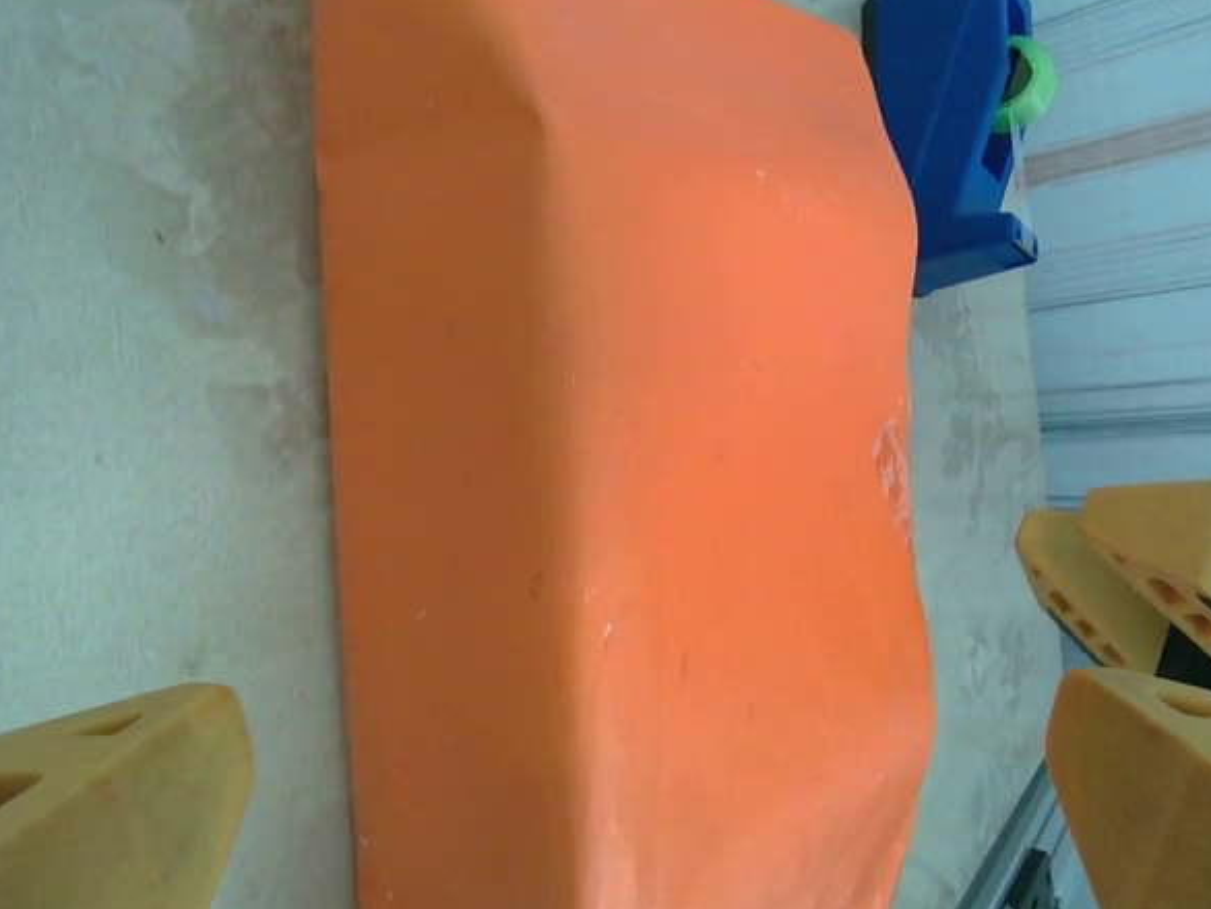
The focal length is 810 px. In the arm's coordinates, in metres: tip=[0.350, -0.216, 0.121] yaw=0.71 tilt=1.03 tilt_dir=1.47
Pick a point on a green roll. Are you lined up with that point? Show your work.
Green roll: pixel (1034, 81)
Spot straight below the gripper: (237, 644)
Error right in the picture ≈ 0.313 m
Error up in the picture ≈ 0.244 m
Picture right, in the arm's axes = (cos(yaw), sin(yaw)) = (cos(0.71), sin(0.71)) = (0.758, 0.652)
Picture up, in the arm's axes = (-sin(yaw), cos(yaw)) = (-0.652, 0.758)
Move = error right × picture right + error up × picture up = 0.313 × (0.758, 0.652) + 0.244 × (-0.652, 0.758) = (0.078, 0.389) m
Goal = tip + move = (0.350, -0.216) + (0.078, 0.389) = (0.428, 0.173) m
Length of the move = √(0.078² + 0.389²) = 0.397 m
Lined up (within 0.02 m)? 0.397 ≥ 0.02, so no
